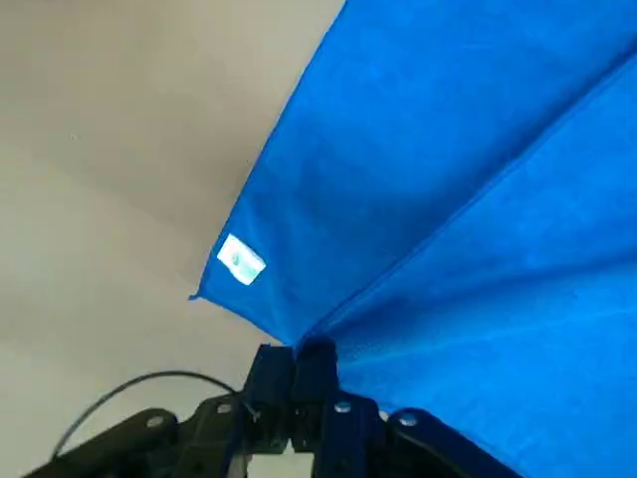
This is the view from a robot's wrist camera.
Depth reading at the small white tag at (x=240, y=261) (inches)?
~11.0 inches.
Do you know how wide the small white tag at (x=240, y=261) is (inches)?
~1.3 inches.
